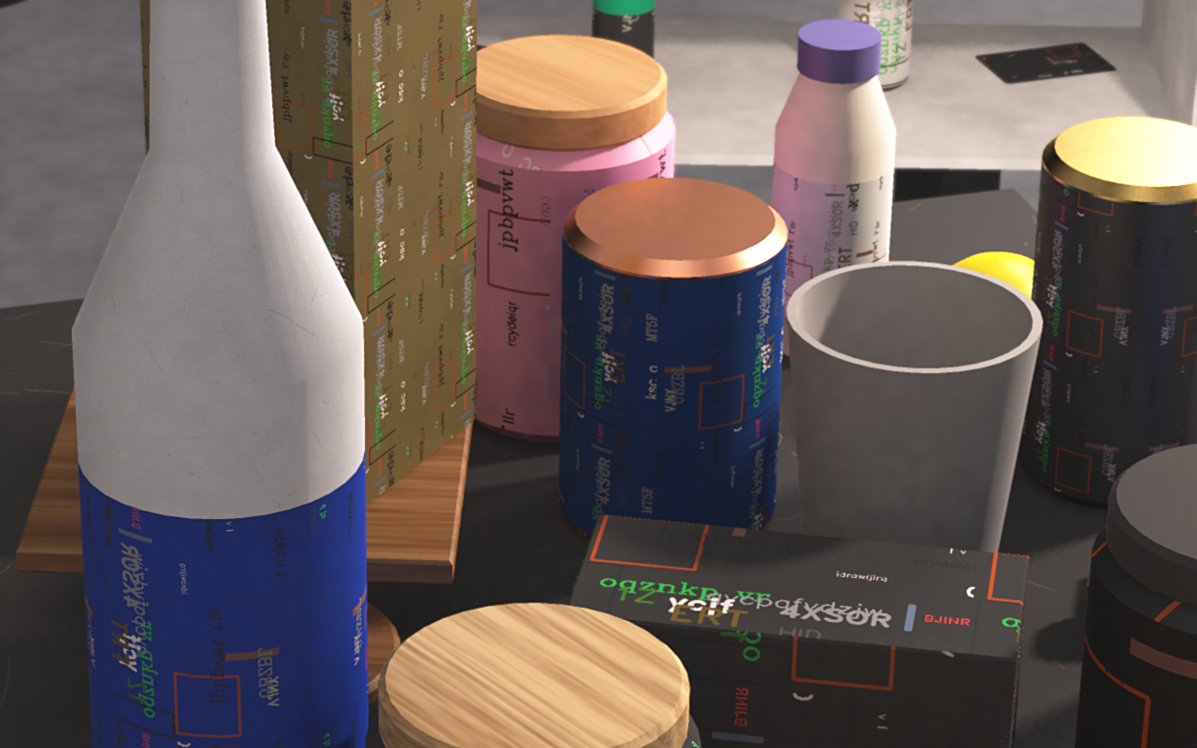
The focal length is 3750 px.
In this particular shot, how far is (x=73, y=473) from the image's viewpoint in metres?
1.143

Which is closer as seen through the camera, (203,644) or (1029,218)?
(203,644)

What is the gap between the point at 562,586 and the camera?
1.236 metres

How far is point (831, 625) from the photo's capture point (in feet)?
3.548

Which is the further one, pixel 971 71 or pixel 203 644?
pixel 971 71

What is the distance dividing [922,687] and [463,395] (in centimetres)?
18.2

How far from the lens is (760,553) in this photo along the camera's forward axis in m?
1.118

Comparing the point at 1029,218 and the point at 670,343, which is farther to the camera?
the point at 1029,218

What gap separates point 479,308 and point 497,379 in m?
0.026

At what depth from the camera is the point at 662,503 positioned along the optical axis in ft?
4.068

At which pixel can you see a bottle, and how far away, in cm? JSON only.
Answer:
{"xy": [833, 155], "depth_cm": 134.9}

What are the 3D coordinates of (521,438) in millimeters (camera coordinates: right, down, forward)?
(-27, 23, 1328)

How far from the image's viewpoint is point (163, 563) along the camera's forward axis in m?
0.973

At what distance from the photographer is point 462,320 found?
3.784 feet

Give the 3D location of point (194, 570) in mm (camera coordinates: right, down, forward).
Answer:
(-104, 51, 972)

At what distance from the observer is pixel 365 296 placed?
1.096 meters

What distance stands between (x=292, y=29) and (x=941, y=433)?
237 millimetres

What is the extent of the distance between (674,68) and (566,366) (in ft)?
4.572
